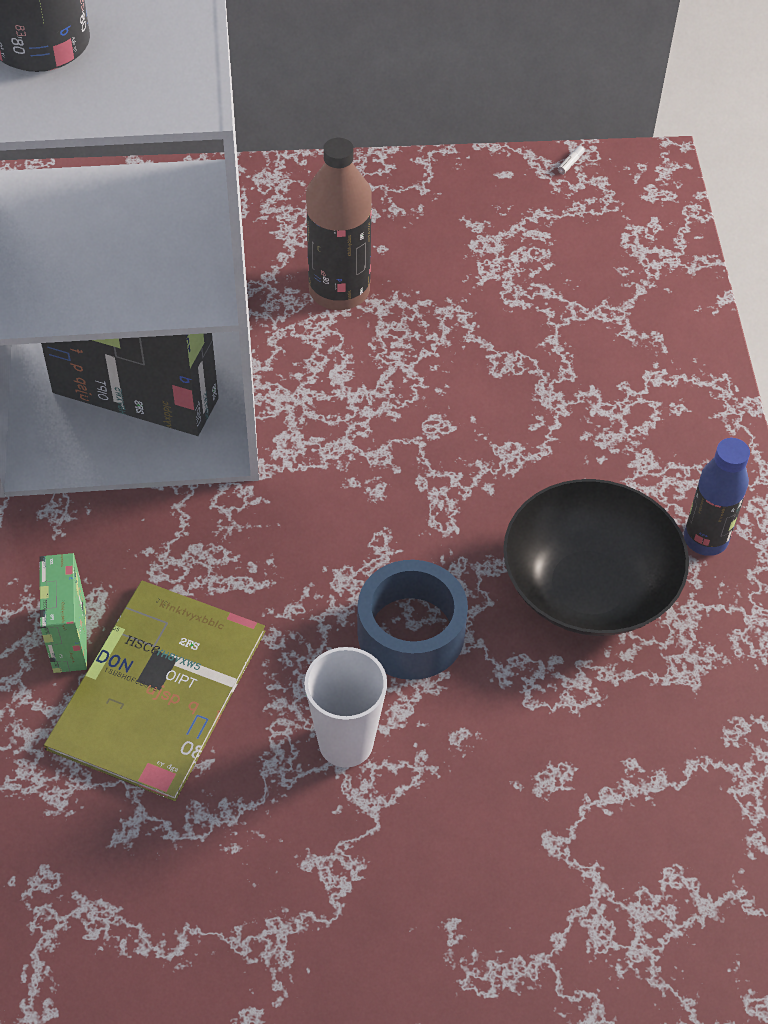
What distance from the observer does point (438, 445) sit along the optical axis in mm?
1669

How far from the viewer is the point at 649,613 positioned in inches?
60.10

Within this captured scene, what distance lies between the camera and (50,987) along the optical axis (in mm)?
1340

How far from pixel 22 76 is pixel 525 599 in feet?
2.054

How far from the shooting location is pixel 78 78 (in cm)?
130.0

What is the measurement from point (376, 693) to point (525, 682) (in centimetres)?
16.5

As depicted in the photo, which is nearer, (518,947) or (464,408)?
(518,947)

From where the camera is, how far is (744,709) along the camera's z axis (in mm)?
1500

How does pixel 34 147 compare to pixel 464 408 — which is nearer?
pixel 34 147

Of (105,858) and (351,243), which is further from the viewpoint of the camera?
(351,243)

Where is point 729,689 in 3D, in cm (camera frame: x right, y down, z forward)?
(31.7, 16.3, 151.1)

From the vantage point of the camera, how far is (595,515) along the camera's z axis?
5.232 ft

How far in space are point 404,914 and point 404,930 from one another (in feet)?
0.046

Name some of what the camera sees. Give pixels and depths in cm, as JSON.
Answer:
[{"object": "bowl", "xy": [596, 557], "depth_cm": 158.8}]

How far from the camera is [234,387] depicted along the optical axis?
1697 millimetres

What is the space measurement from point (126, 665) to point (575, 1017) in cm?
50.4

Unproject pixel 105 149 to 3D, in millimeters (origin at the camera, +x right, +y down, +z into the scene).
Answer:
(-362, -472, 2140)

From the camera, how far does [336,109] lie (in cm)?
211.3
